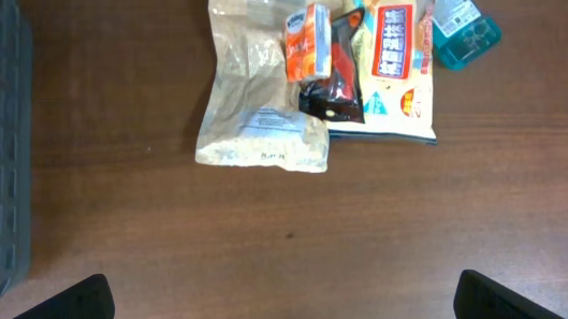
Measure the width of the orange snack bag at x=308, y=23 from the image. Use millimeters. 50mm
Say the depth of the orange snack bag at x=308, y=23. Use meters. 0.366m
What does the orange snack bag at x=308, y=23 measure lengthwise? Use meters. 0.076m
